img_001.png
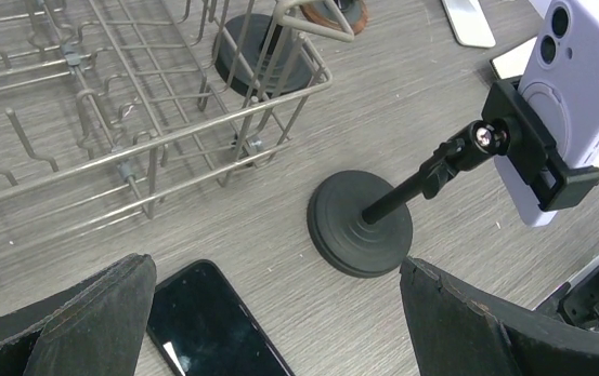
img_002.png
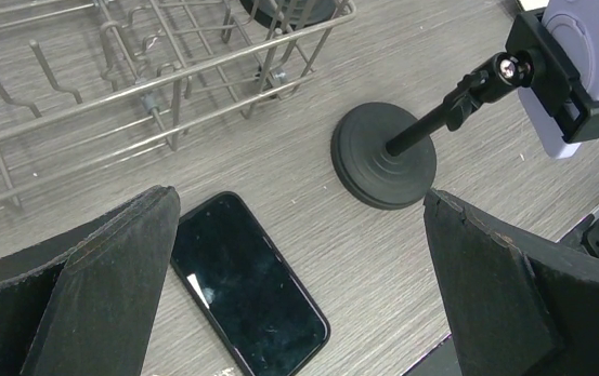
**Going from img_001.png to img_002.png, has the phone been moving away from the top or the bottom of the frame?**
the bottom

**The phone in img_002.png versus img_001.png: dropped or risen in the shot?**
risen

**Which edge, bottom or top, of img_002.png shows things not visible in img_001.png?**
bottom

